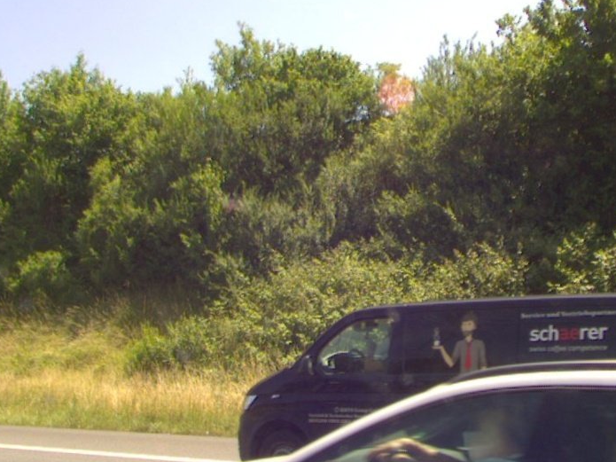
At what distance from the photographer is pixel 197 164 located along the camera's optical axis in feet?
93.6

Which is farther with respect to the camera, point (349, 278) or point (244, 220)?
point (244, 220)

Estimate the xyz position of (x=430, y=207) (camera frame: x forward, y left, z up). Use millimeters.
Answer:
(23351, -3261, 589)

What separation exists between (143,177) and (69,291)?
480 centimetres

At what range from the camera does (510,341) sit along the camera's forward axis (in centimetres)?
771

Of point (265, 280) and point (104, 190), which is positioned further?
point (104, 190)

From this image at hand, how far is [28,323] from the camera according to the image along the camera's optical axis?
29.5 m

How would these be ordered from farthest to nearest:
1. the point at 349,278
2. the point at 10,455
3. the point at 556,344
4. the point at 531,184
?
the point at 531,184, the point at 349,278, the point at 10,455, the point at 556,344

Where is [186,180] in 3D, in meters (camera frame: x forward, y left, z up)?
(28.01, 3.85, 1.49)

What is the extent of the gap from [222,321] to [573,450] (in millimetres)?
20451

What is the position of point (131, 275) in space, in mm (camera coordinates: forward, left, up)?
(28969, 5856, -1433)

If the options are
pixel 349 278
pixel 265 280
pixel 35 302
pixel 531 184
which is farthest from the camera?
pixel 35 302

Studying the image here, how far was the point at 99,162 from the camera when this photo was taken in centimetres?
3465

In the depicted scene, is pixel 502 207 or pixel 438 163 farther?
pixel 438 163

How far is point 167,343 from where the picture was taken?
2272 cm

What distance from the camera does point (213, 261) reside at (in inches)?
1056

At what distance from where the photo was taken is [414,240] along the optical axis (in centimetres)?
2324

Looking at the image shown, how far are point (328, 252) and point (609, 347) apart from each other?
16320 millimetres

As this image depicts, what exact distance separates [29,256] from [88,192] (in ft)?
11.3

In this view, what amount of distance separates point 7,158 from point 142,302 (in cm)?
1437

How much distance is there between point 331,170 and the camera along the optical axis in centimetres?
2744

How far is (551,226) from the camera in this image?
19.7 metres

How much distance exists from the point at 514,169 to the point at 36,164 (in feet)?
64.9
